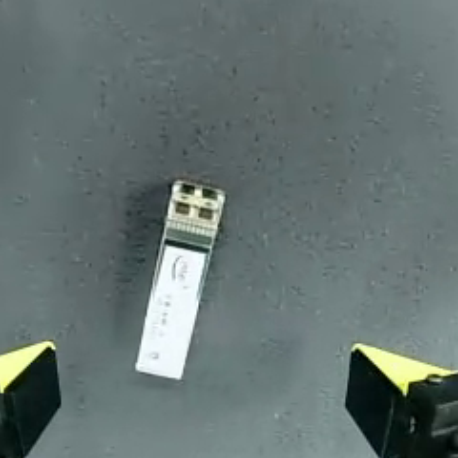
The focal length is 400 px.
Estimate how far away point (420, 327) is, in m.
0.116
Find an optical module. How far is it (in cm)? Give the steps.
Location: (178, 279)
Endpoints: (153, 275), (203, 285)
Size in pixels = √((203 − 153)² + (285 − 275)²) = 51 px
Real size ≈ 1.4 cm
Depth = focal length × real size ÷ size in pixels = 400 × 1.4 ÷ 51 = 11.0 cm
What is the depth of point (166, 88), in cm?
11.0
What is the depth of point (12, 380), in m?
0.079
